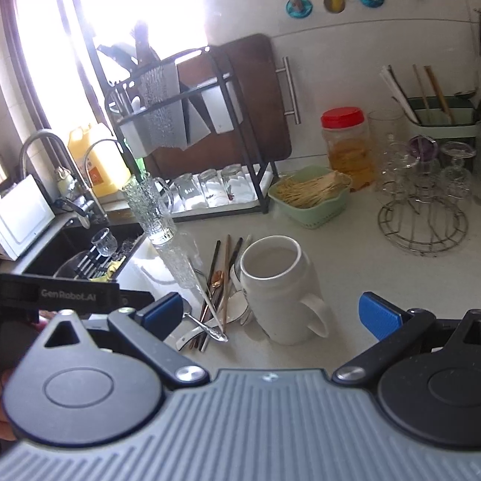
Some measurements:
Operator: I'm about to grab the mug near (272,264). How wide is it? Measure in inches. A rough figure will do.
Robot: Maybe 3 inches.
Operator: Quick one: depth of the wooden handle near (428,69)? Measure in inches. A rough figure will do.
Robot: About 15 inches from the camera.
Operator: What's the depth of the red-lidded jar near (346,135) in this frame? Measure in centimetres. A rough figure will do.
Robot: Estimated at 52 centimetres.
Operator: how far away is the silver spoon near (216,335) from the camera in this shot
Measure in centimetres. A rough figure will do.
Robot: Around 36 centimetres.
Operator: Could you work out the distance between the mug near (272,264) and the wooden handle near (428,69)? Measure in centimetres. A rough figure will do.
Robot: Estimated: 45 centimetres.
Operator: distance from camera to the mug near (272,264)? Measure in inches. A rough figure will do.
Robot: I'd estimate 13 inches.
